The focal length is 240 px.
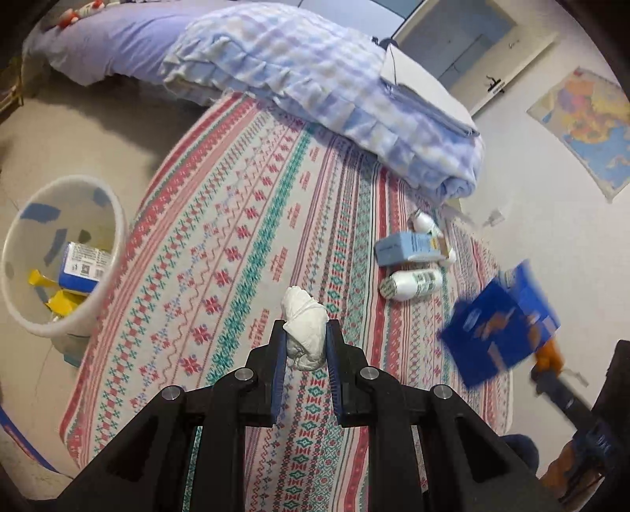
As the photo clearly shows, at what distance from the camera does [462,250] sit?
470 millimetres

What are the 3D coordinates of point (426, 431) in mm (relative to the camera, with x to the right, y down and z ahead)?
(38, 54, 58)

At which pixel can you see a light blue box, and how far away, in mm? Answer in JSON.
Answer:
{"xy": [410, 248], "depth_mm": 286}

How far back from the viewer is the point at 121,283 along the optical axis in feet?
0.546

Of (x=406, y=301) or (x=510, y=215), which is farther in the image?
(x=510, y=215)

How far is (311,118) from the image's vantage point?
14.04 inches

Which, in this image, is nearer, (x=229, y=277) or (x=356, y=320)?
(x=229, y=277)

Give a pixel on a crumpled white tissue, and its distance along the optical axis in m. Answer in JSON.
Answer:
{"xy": [305, 327], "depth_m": 0.118}

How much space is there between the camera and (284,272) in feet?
0.812

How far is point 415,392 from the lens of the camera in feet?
0.234

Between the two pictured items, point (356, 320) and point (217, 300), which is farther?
point (356, 320)

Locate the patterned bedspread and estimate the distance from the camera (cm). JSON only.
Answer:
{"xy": [244, 221], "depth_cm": 25.3}

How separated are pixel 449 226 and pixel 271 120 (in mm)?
435

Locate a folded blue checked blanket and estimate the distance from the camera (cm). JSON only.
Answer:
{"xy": [315, 79], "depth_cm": 31.5}

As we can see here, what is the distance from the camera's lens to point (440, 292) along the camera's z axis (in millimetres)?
367

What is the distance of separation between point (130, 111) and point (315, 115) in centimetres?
78.4

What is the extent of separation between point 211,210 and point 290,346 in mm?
183

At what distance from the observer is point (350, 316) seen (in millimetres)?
264

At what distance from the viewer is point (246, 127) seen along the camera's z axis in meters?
0.317

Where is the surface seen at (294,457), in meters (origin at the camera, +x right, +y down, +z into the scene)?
(-0.013, 0.174, 0.170)

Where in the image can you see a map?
(587, 118)

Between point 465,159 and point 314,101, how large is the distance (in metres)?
0.291

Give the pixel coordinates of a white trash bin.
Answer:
(59, 252)
